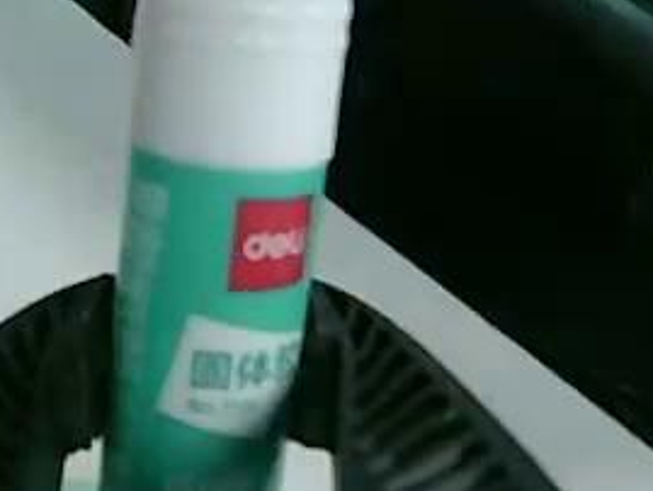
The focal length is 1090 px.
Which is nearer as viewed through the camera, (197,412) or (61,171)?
(197,412)

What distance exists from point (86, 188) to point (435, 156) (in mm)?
208

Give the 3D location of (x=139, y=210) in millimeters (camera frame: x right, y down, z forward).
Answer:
(-20, -4, 118)

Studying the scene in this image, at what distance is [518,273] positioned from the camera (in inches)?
25.64

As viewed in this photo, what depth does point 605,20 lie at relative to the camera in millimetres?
473

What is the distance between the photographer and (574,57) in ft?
1.70

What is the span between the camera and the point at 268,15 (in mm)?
112

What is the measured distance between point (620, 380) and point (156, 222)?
0.58 metres

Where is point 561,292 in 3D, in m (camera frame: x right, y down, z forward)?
(0.134, 0.026, 0.645)

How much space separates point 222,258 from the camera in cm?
11.7

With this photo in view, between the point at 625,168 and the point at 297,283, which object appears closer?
the point at 297,283

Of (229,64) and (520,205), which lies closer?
(229,64)

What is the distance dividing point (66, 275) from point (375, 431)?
389 mm

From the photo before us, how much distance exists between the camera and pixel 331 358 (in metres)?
0.12

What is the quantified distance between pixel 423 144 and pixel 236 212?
513 mm

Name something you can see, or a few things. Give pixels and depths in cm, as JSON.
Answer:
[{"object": "glue stick", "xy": [222, 258], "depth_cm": 11.7}]

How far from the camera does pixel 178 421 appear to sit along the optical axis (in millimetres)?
122

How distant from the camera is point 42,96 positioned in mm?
546
